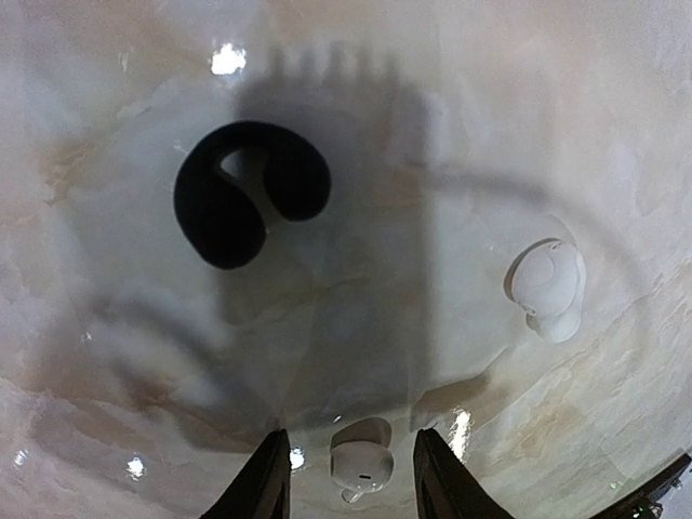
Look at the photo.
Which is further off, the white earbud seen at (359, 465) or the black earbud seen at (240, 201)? white earbud
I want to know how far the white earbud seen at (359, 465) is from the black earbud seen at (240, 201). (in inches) 2.8
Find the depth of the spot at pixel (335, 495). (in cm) 10.7
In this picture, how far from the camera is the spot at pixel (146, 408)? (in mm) 81
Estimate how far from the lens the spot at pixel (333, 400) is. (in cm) 9.0
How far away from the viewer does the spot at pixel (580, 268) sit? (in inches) 3.2
